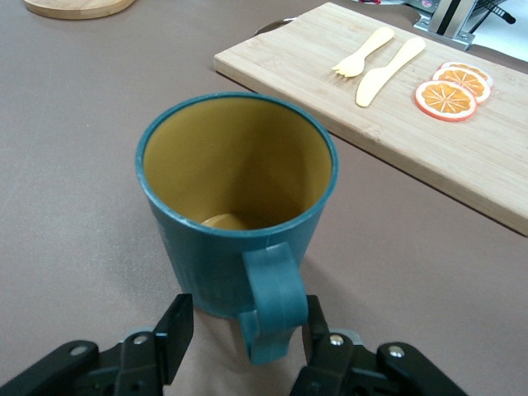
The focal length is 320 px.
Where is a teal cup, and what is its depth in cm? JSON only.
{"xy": [237, 167], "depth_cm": 18.8}
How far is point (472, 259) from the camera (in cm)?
22.2
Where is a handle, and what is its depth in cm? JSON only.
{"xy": [268, 326], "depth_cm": 10.8}
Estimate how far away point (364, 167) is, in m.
0.273
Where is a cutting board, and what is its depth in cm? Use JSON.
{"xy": [473, 160], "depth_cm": 26.5}
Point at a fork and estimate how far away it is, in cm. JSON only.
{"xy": [351, 66], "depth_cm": 33.3}
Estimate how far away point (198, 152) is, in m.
0.168
